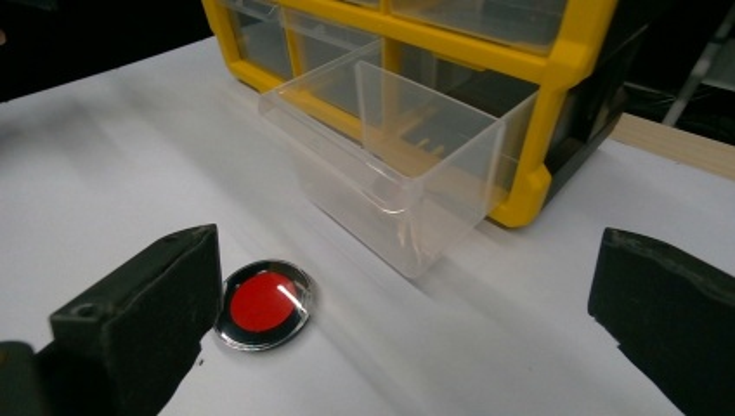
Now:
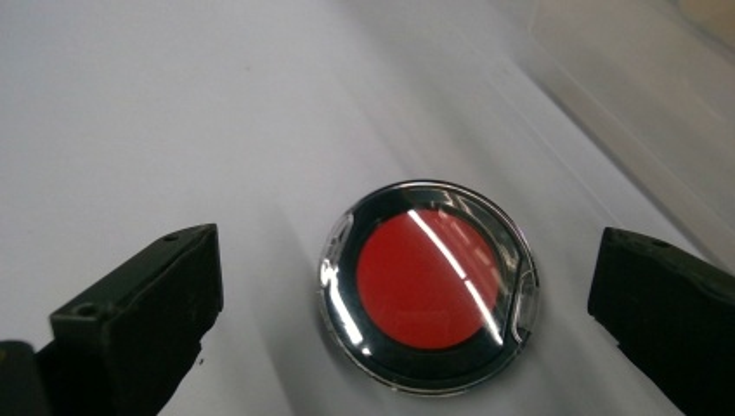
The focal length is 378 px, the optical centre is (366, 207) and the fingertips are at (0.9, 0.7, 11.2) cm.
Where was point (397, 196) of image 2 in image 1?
[247, 271]
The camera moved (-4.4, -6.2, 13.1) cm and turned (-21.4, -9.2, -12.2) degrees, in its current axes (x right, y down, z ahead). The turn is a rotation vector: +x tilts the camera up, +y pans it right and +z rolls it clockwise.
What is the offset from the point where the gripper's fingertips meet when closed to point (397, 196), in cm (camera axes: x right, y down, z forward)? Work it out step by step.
Same point in image 1: (247, 271)
Lens distortion: small
With the camera's turn undone = (247, 271) rotated by (21.4, 9.2, 12.2) degrees = (314, 109)
Shift in y = 109 - 196 = -87 px
Pixels from centre = 109 - 207 = -98 px
Depth = (focal length × move down - pixels from centre × move ahead) / shift = (378 × (-6.2) - (-98) × 13.1) / (-87) = (-2343.6 - (-1283.8)) / (-87) = -1059.8 / (-87) = 12.2 cm
Right of the camera = (x - centre x) × depth / focal length = (397 - 366) × 12.2 / 378 = 1.0 cm
Down from the camera = (y - centre y) × depth / focal length = (196 - 207) × 12.2 / 378 = -0.4 cm
Offset = (right, down, depth) - fingertips = (1.0, -0.4, 12.2) - (0.9, 0.7, 11.2) = (0.1, -1.1, 1.0) cm
Is that point where the fingertips would close? maybe
